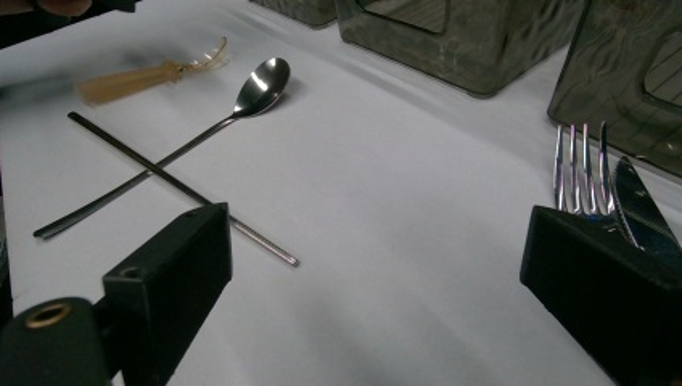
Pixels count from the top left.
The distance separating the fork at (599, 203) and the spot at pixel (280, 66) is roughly 20 cm.
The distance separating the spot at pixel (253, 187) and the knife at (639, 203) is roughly 18 cm.
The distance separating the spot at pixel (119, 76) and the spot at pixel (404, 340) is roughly 30 cm.
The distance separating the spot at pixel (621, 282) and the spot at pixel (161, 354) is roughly 8 cm.
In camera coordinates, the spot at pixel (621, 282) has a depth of 6 cm.
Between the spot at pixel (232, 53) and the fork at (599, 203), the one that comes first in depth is the fork at (599, 203).
